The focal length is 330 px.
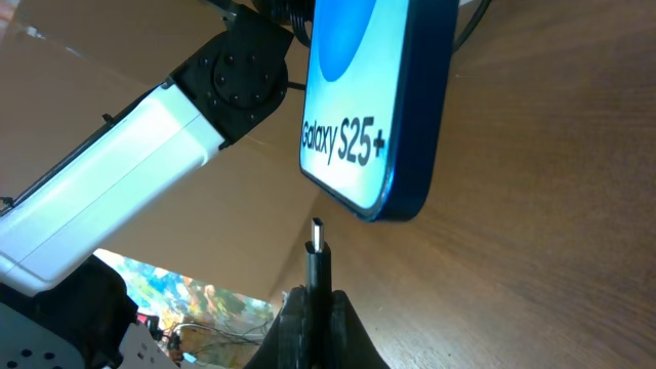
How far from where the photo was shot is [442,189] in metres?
0.48

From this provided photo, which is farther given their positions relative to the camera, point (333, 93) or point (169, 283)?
point (169, 283)

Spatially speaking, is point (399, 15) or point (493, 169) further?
point (493, 169)

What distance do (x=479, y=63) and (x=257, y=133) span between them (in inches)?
20.83

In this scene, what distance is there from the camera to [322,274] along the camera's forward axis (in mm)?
89

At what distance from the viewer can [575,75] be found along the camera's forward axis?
1.169ft

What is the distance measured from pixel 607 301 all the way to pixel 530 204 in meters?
0.11

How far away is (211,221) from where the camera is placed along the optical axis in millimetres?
867

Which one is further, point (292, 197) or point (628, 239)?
point (292, 197)

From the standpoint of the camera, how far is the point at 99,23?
0.74 metres

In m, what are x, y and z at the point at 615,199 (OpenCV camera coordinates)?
(0.242, 0.013, 0.275)

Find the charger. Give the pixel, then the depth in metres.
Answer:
[319,269], 0.089 metres

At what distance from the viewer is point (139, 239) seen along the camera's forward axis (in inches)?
32.97

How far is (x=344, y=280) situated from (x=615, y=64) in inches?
19.05

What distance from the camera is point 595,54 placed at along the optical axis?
345 millimetres

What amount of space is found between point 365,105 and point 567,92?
39.5 centimetres

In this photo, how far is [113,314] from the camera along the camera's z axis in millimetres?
295

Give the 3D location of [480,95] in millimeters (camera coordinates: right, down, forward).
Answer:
(227, -128, 484)
